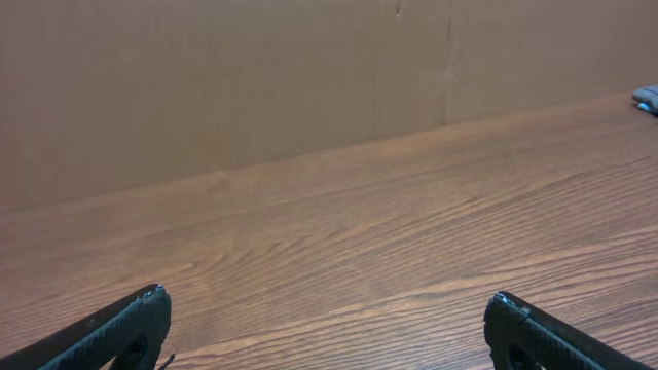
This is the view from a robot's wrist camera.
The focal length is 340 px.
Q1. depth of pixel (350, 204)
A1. 460 millimeters

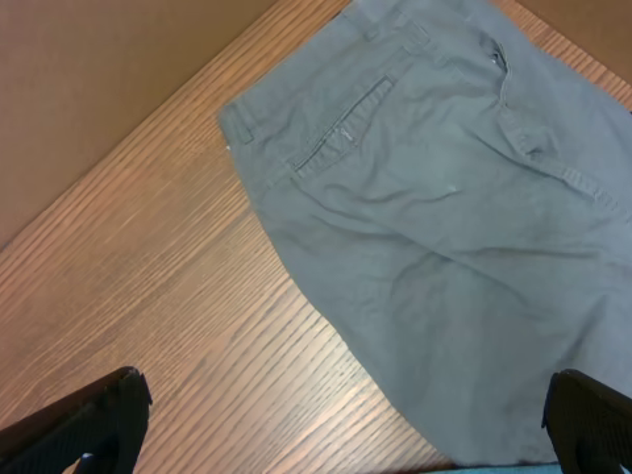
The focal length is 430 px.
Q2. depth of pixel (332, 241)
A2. 411 millimeters

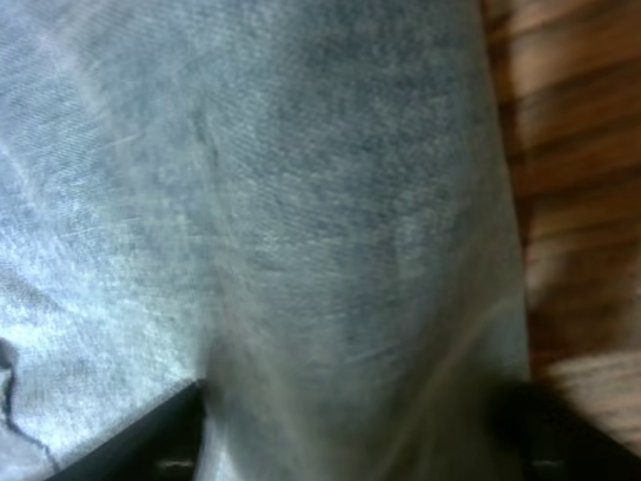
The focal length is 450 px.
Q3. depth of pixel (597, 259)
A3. 84 millimeters

